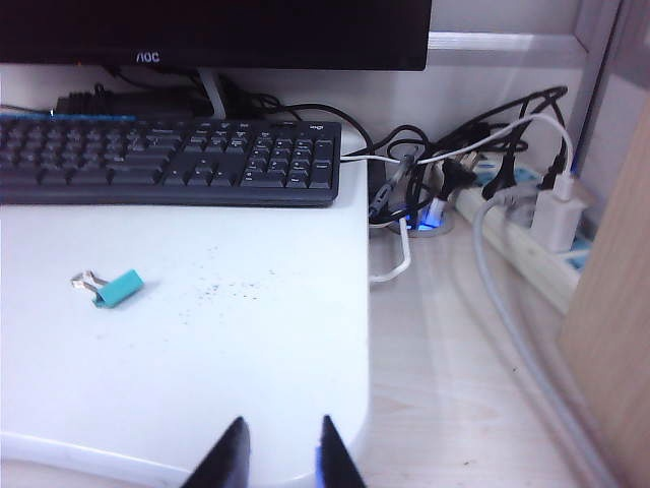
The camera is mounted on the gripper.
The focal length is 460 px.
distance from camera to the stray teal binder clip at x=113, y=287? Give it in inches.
Around 10.8 inches

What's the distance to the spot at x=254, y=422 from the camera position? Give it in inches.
Around 8.3 inches

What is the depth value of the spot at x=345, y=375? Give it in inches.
Around 9.3 inches

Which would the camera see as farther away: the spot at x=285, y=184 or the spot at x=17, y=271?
The spot at x=285, y=184

